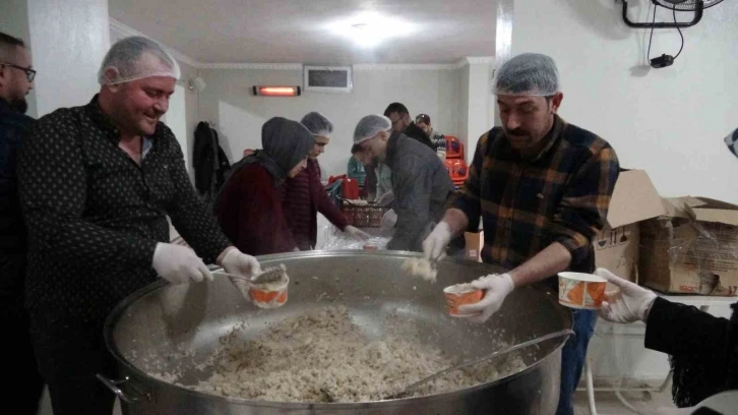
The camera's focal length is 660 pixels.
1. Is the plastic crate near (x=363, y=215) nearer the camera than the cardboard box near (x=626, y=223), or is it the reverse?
the cardboard box
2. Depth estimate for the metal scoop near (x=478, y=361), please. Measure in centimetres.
130 centimetres
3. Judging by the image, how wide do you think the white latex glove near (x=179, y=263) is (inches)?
3 inches
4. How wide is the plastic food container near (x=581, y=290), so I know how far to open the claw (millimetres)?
99 millimetres
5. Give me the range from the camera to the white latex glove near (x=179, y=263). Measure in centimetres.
149 centimetres
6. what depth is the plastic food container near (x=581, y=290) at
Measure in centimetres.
145 centimetres
